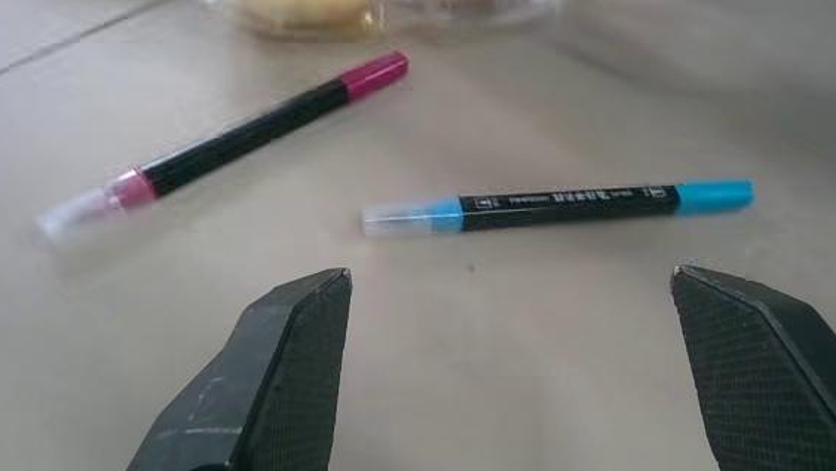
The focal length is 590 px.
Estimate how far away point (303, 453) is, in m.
0.073
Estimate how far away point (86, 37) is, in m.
0.237
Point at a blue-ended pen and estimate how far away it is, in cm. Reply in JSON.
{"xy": [462, 213], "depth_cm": 19.3}
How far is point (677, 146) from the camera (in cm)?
23.5
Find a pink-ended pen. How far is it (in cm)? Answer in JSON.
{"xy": [141, 186], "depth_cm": 18.7}
